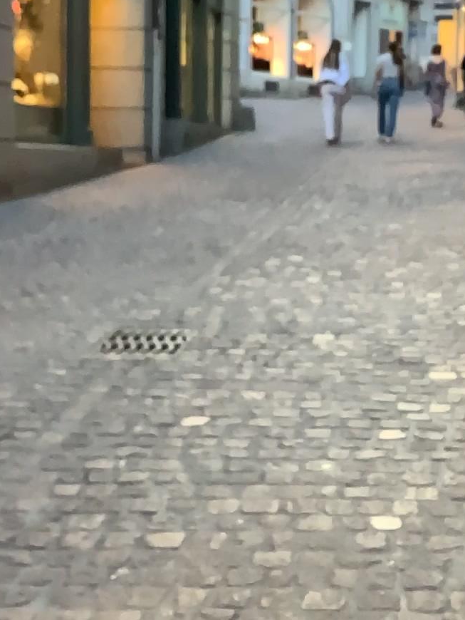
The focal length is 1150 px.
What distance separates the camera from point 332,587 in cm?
269

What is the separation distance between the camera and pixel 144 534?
3.03 m

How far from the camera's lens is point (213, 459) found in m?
3.55

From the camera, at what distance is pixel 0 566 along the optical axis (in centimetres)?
287

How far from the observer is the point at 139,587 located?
273 centimetres

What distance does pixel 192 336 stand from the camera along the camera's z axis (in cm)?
502

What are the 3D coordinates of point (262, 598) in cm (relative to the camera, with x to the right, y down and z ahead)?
(7, 64, 265)

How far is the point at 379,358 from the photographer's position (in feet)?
15.2

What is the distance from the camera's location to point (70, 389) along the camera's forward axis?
4257 mm

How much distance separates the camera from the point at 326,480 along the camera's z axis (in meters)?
3.34
